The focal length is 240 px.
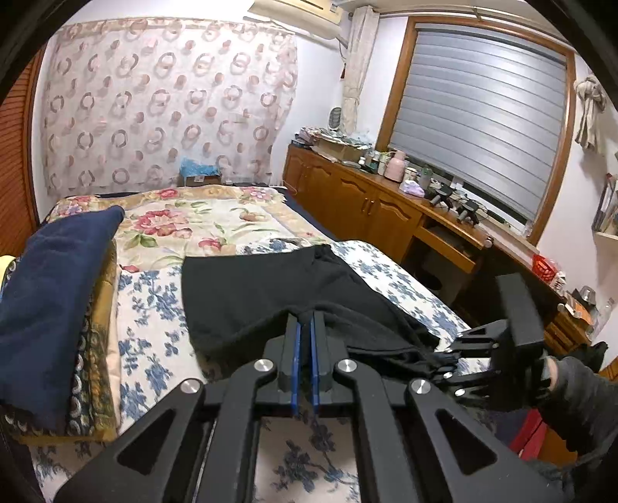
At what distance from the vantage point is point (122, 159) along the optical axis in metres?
1.327

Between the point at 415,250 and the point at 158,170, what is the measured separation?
203.9 cm

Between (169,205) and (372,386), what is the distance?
4.145ft

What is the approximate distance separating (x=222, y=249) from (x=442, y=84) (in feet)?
6.422

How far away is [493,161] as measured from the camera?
1.149 metres

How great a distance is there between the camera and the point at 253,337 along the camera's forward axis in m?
0.183

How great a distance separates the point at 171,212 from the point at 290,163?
58.01 inches

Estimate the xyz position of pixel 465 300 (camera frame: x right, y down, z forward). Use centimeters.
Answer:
(68.0, 18.4, 84.8)

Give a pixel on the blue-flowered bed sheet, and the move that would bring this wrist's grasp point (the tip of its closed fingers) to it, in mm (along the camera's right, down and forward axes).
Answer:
[155,317], offset (-189, 41, 114)

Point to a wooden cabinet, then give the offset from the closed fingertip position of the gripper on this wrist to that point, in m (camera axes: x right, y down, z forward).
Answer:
(371, 209), offset (0.429, -0.349, 1.392)

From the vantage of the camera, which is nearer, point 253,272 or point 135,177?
point 253,272

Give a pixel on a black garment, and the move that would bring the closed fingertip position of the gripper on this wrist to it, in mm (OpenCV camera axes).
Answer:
[263, 294], offset (-56, 13, 167)

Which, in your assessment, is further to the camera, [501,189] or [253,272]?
[501,189]

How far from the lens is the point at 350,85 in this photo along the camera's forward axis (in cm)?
174.7

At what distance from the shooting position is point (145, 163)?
4.832 feet

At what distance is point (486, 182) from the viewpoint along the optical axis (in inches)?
48.35

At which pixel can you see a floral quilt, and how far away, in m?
[201,221], 1.008 m

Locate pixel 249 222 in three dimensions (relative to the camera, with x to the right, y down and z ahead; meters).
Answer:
(-0.274, -0.166, 1.100)

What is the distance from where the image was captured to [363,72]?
1.662m

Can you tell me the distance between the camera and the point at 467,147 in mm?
1282

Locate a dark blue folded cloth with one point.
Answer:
(54, 302)

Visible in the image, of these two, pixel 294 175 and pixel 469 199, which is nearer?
pixel 469 199
